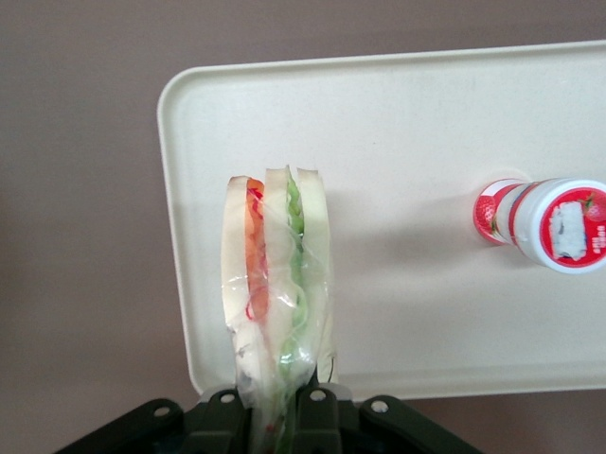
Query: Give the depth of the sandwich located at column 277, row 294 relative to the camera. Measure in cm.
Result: ~13.5 cm
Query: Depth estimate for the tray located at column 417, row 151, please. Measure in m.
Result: ~0.274 m
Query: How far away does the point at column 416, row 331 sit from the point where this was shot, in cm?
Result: ~29.7 cm
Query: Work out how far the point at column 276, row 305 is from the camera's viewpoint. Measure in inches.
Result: ~5.2 in
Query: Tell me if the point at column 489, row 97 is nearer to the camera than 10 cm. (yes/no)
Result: No
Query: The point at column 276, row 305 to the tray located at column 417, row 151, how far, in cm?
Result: ~19.1 cm
